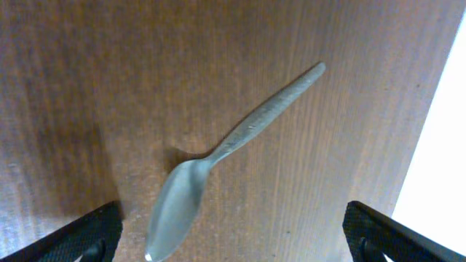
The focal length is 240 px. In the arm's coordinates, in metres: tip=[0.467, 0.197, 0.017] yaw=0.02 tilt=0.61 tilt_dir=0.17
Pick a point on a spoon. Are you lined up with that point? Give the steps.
Spoon: at (175, 211)
Spot straight below the gripper: (201, 184)
Offset right in the picture ≈ -0.014 m
Offset up in the picture ≈ -0.008 m
Picture right, in the arm's axes = (cos(yaw), sin(yaw)) = (cos(0.02), sin(0.02)) = (1.000, 0.020)
Picture up, in the arm's axes = (-sin(yaw), cos(yaw)) = (-0.020, 1.000)
Move = offset right × picture right + offset up × picture up = -0.014 × (1.000, 0.020) + (-0.008) × (-0.020, 1.000) = (-0.014, -0.008) m
Target = tip + move = (0.467, 0.197) + (-0.014, -0.008) = (0.453, 0.189) m
Length of the move = √((-0.014)² + (-0.008)²) = 0.016 m
Lined up (within 0.02 m)? 0.016 < 0.02, so yes
